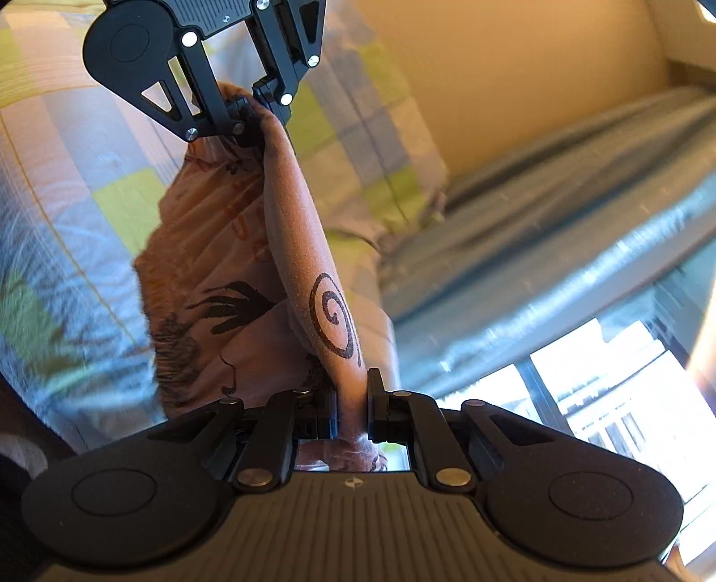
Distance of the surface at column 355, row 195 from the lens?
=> approximately 79.2cm
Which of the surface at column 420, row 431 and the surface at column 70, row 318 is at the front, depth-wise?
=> the surface at column 420, row 431
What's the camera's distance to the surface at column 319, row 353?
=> approximately 10.7cm
